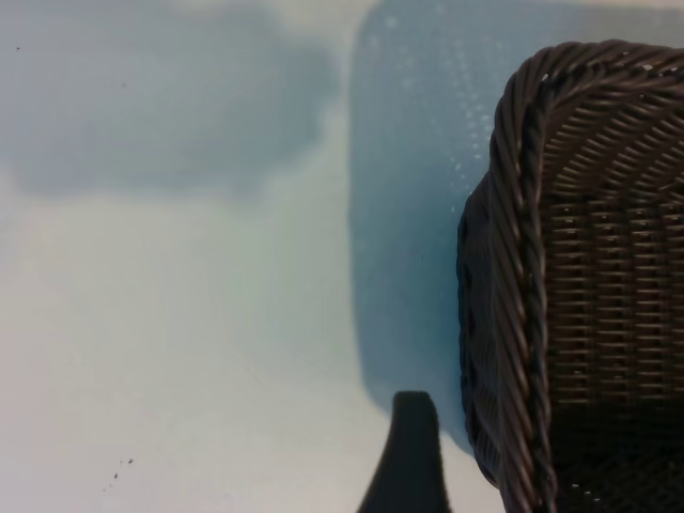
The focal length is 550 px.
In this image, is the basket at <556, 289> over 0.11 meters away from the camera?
yes
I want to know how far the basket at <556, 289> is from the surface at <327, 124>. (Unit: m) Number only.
0.121
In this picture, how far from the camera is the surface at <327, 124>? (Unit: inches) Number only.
9.2
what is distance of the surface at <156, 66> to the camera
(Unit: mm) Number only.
223
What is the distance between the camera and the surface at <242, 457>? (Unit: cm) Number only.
23.1
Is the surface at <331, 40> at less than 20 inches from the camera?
yes
